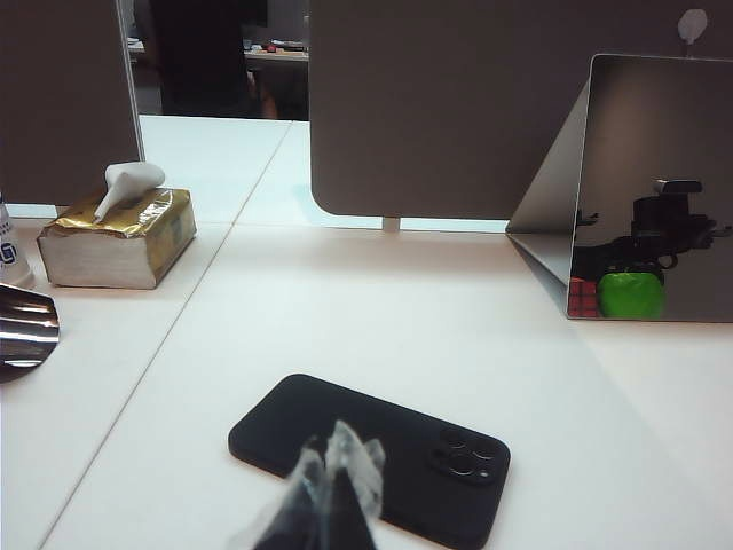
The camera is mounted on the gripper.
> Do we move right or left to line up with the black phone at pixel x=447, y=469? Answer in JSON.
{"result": "right"}
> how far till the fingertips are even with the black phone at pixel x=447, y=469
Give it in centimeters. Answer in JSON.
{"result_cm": 14.4}
